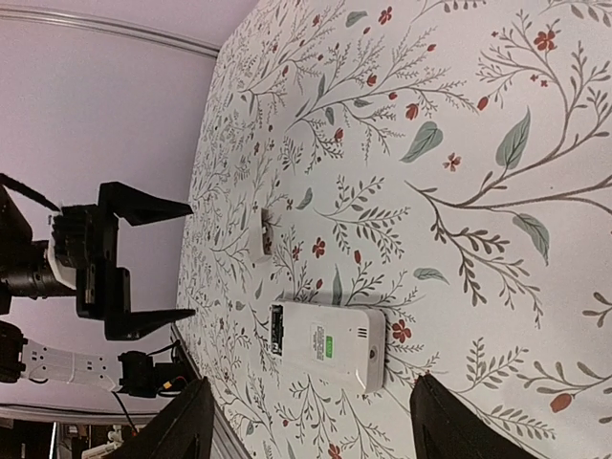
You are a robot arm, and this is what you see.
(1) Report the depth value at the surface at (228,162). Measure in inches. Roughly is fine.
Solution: 20 in
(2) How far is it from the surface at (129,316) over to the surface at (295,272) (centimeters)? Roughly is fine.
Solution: 15 cm
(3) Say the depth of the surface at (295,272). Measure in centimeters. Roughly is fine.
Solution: 29 cm
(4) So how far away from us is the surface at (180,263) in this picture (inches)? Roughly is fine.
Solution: 29 in
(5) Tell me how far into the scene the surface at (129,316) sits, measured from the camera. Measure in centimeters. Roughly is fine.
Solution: 23 cm
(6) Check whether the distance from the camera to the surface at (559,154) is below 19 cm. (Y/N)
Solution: Y
